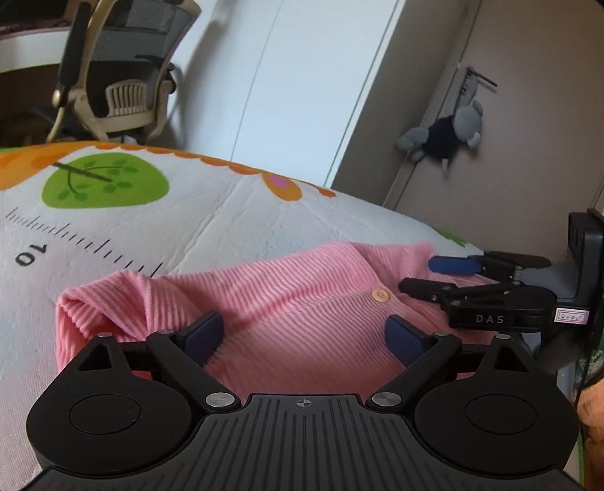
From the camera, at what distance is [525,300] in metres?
0.155

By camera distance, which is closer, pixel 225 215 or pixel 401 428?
pixel 401 428

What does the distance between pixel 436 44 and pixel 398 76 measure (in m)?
0.321

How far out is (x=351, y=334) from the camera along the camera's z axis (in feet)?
0.460

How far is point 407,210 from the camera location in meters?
1.166

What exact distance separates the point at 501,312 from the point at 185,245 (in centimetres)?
24.3

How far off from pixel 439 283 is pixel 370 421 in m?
0.189

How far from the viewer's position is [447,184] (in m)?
1.019

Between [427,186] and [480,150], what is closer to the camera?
[480,150]

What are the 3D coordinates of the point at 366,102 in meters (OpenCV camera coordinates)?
(0.161, -0.368, 0.630)

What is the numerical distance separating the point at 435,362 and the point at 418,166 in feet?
3.797

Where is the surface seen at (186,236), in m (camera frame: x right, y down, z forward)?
(-0.098, -0.010, 0.226)

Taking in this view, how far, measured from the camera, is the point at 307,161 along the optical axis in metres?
0.775

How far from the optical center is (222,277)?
6.20 inches

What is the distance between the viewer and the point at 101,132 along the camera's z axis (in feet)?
2.189

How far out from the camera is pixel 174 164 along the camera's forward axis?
0.318 m

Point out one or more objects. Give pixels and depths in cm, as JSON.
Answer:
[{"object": "bed", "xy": [226, 211], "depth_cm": 27.5}]

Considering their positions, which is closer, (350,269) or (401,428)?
(401,428)
